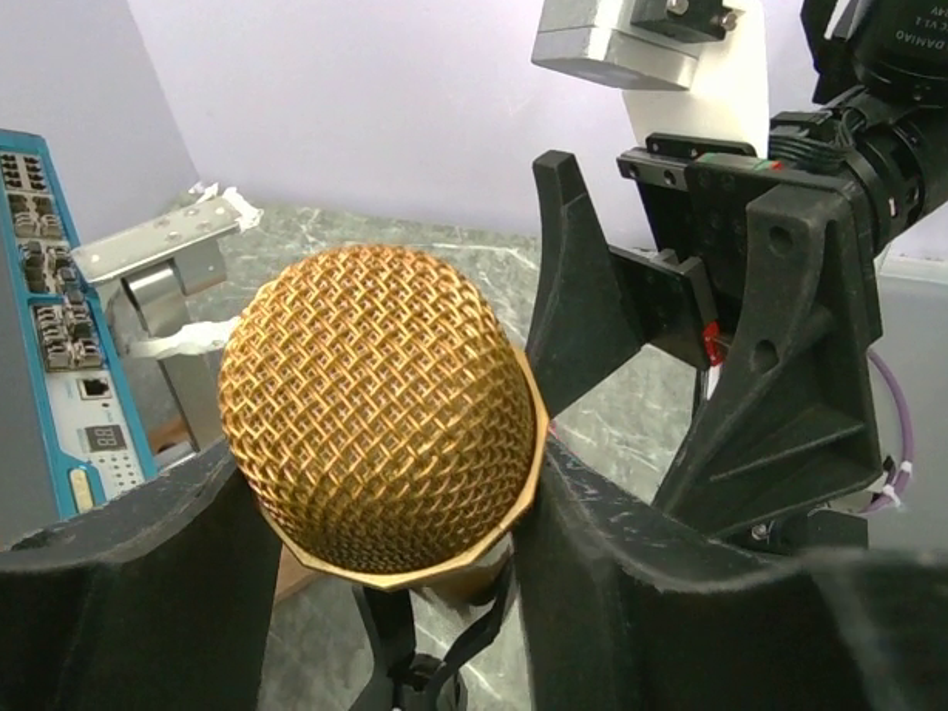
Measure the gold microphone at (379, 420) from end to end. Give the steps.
Actual span: about 5.8 cm
Endpoints: (352, 579), (409, 249)
Apparent span = sqrt((409 - 352)^2 + (579 - 249)^2) = 335 px
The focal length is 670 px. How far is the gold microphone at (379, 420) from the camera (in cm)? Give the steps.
Depth = focal length * actual span / apparent span = 670 * 5.8 / 335 = 11.6 cm
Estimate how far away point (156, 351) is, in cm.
42.0
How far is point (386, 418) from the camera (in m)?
0.106
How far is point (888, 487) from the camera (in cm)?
52.2
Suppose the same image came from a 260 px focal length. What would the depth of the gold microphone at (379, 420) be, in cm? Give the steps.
Depth = focal length * actual span / apparent span = 260 * 5.8 / 335 = 4.5 cm
